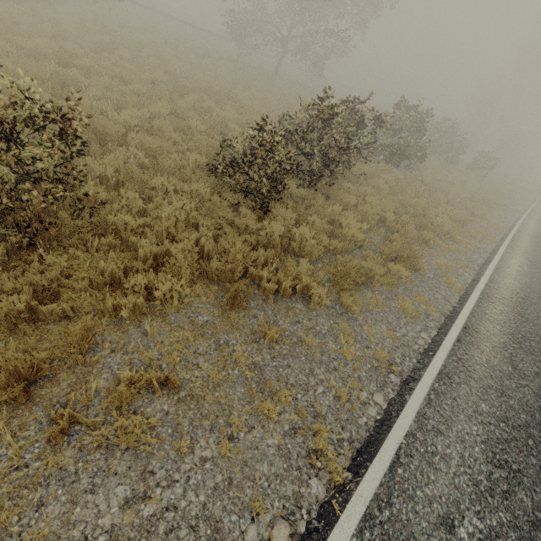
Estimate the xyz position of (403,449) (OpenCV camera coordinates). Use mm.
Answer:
(1817, 2440, 3691)

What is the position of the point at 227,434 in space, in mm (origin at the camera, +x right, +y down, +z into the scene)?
(-512, 1971, 3242)

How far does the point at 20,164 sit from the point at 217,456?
191 inches

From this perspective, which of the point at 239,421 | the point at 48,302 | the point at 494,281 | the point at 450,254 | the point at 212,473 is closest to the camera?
the point at 212,473

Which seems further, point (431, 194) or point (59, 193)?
point (431, 194)

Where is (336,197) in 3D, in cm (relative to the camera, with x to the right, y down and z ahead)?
(236, -264, 976)

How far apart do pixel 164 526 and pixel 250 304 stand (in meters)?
3.00

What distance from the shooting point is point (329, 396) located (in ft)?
13.4

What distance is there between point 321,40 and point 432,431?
100 feet

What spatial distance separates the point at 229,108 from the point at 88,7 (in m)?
17.0

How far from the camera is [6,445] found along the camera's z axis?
2545 mm

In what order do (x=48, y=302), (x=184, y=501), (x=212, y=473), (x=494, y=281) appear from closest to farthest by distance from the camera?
(x=184, y=501) → (x=212, y=473) → (x=48, y=302) → (x=494, y=281)

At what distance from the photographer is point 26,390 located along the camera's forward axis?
9.20 feet

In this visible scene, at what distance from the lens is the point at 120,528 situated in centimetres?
242

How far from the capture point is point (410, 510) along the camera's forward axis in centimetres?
316

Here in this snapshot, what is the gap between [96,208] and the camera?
5258 mm

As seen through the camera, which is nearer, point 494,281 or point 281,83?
point 494,281

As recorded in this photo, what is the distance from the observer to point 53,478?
250 centimetres

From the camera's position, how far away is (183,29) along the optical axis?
30531 millimetres

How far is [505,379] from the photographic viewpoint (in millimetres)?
5430

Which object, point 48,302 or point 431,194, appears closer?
point 48,302

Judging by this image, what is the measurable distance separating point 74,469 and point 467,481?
4.72 metres
